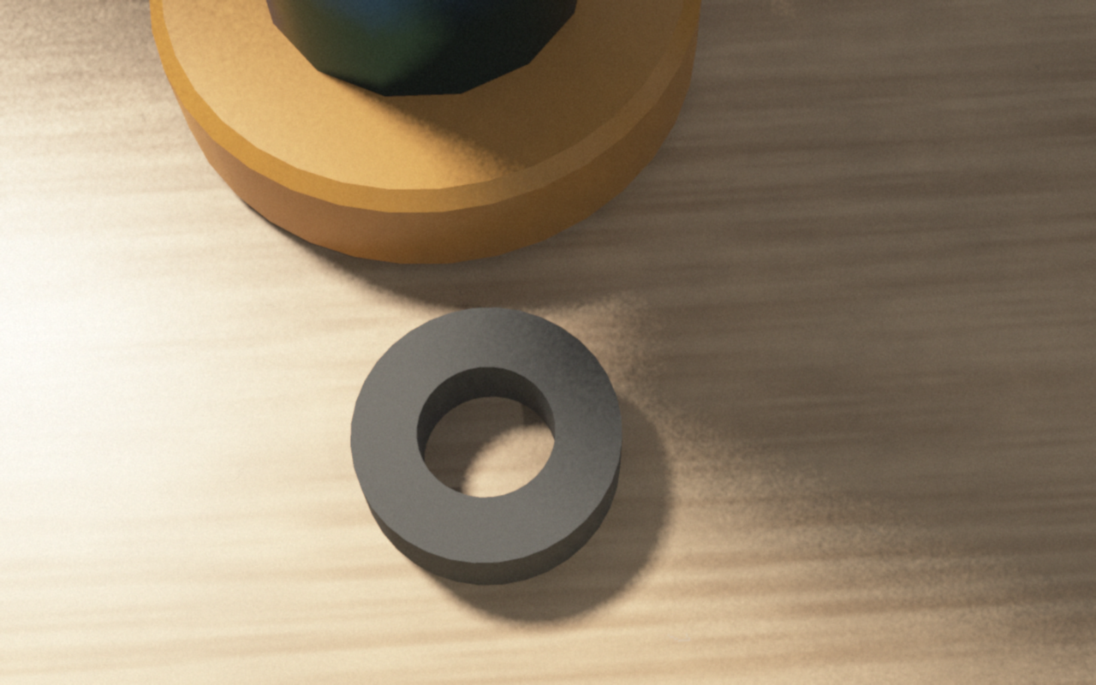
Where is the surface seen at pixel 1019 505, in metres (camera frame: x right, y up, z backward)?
(0.111, -0.038, -0.371)

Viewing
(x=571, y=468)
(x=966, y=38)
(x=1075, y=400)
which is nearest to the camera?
(x=571, y=468)

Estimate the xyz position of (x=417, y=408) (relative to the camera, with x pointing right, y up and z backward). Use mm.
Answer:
(-30, -15, -363)

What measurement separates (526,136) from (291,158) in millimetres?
56

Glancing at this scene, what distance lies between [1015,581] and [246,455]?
0.184 meters

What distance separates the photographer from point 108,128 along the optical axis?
1.373 feet

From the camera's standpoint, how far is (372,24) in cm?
35.2

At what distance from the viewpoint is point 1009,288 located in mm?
393

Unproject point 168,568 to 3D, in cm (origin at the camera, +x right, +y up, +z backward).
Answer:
(-8.9, -5.3, -36.9)

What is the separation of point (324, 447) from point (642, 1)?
0.442ft

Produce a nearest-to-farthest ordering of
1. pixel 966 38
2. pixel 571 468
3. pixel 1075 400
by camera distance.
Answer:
pixel 571 468
pixel 1075 400
pixel 966 38

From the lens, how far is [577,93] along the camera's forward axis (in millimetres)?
378

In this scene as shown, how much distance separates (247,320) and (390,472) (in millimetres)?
65

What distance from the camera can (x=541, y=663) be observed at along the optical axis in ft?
1.175

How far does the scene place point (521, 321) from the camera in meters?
0.372

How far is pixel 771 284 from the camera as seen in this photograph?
1.297 ft

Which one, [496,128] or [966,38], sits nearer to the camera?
[496,128]

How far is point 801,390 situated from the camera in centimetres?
38.4

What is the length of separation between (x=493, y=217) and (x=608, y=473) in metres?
0.069

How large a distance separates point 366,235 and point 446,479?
2.48 inches

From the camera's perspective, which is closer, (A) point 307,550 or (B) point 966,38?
(A) point 307,550

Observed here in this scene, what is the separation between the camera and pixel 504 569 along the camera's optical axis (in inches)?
13.96
